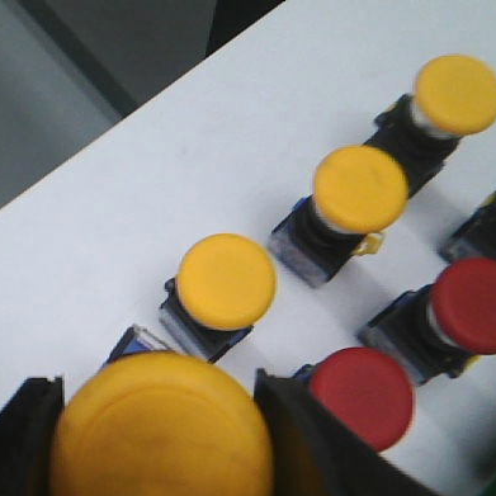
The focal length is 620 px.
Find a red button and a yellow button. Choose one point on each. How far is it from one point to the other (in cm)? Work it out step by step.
Red button: pixel (362, 386), depth ≈ 22.7 cm
Yellow button: pixel (161, 456), depth ≈ 10.1 cm
Gap across the image ≈ 7.5 cm
Depth gap = 22.7 − 10.1 = 12.6 cm
Distance = √(gap across the image² + depth gap²) = √(7.5² + 12.6²) = 14.7 cm
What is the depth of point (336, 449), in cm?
9.2
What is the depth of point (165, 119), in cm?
34.3
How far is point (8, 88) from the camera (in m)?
1.228
